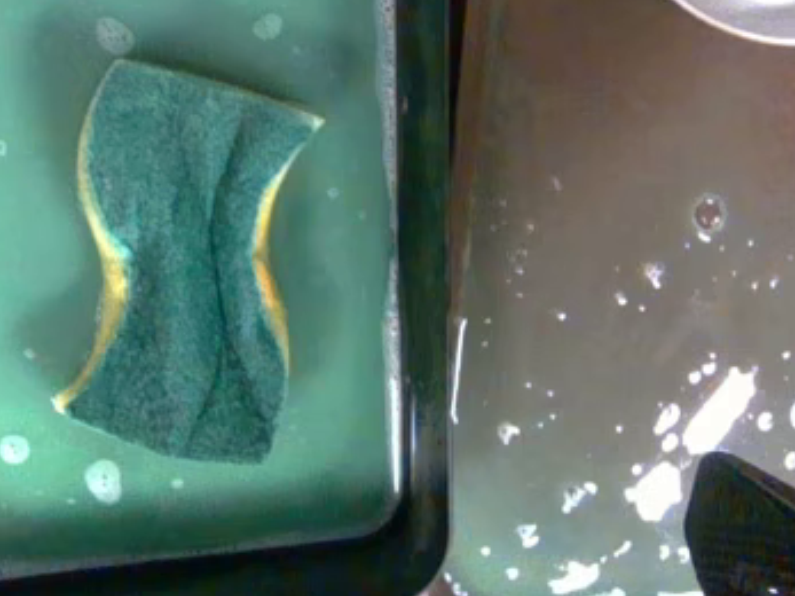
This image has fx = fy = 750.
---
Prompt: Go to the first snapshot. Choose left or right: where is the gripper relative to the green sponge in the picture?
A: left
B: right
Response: B

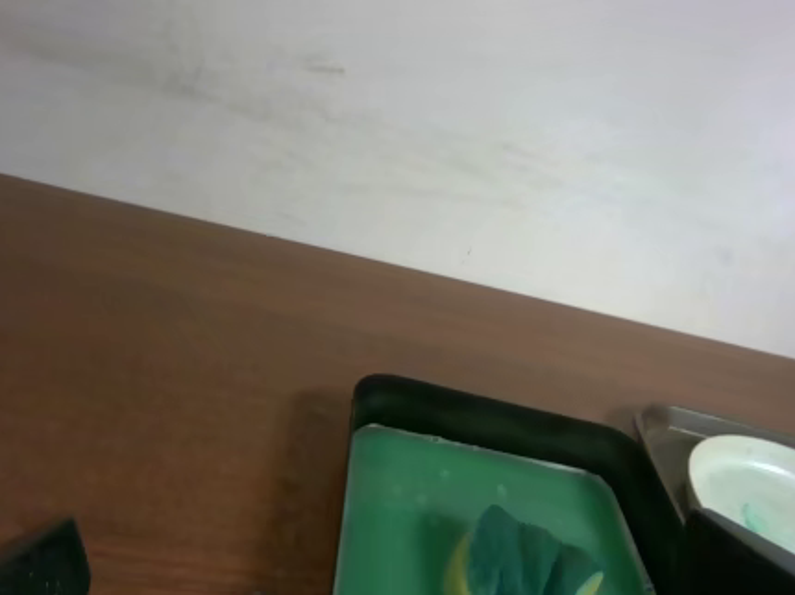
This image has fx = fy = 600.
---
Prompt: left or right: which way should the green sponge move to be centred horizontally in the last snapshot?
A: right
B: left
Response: B

